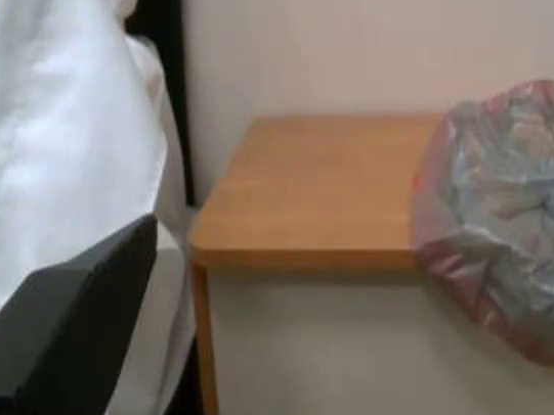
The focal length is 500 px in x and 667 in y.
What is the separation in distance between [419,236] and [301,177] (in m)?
0.162

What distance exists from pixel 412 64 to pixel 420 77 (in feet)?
0.056

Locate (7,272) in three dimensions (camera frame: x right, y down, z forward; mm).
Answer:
(-71, 13, 139)

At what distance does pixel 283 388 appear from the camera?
0.434m

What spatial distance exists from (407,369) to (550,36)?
1.416 ft

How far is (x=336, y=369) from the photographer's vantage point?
0.421m

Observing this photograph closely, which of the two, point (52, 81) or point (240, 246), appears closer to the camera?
point (52, 81)

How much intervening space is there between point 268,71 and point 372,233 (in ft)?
1.164

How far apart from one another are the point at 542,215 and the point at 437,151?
0.459 feet

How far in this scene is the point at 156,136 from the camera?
0.478 ft

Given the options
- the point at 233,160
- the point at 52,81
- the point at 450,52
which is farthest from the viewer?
the point at 450,52

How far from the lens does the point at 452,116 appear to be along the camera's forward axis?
0.505 m

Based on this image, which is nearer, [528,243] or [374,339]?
[528,243]

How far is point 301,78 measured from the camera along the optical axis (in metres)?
0.695

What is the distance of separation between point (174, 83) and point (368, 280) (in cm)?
40.2

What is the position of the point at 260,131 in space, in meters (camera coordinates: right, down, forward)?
(-0.021, -0.073, 0.652)

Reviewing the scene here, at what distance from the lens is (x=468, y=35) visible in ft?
2.135

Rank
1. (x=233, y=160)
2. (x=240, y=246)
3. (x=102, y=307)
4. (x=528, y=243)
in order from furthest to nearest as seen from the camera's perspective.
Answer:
(x=233, y=160), (x=240, y=246), (x=528, y=243), (x=102, y=307)

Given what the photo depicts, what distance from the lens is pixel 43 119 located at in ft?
0.458

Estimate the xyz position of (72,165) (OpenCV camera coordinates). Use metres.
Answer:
(-0.055, -0.009, 0.140)

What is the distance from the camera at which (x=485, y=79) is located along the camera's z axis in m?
0.662

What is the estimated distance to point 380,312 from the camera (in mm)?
401

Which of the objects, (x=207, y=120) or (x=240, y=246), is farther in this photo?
(x=207, y=120)
